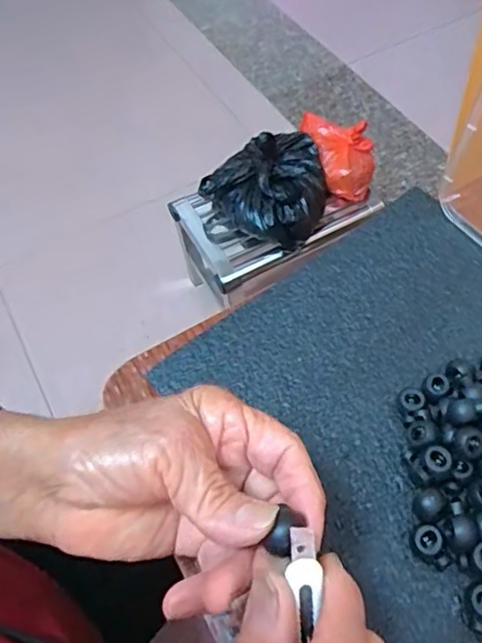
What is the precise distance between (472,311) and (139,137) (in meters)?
1.670

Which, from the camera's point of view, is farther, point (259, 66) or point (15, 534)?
point (259, 66)

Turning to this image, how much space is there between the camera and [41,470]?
0.827 ft

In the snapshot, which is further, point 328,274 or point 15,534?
point 328,274

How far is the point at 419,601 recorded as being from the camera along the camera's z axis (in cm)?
28.6

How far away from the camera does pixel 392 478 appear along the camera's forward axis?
318 mm

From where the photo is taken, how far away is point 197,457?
245 millimetres

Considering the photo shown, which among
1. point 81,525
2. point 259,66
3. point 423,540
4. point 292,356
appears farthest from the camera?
point 259,66

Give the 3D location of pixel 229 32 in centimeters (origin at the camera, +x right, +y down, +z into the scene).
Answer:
(-1.7, -78.1, 148.5)

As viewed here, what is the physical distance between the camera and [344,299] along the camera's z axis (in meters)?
0.384

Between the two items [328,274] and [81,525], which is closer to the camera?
[81,525]

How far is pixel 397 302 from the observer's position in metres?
0.377

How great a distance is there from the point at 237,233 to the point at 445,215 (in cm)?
47.7

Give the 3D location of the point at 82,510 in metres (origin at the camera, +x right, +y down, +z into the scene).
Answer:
(-0.061, 0.075, 0.252)

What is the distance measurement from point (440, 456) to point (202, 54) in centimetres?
151.9

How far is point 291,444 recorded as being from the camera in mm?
257

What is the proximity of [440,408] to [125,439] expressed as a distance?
0.586 feet

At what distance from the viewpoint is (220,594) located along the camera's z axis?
22.6 centimetres

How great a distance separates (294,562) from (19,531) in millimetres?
121

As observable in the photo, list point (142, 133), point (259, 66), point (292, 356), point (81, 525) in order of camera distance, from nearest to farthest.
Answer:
point (81, 525)
point (292, 356)
point (259, 66)
point (142, 133)

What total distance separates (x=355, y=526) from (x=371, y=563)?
19mm

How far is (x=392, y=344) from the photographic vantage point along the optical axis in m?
0.361

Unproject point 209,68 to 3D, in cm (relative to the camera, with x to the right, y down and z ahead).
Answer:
(-7.3, -72.3, 157.8)
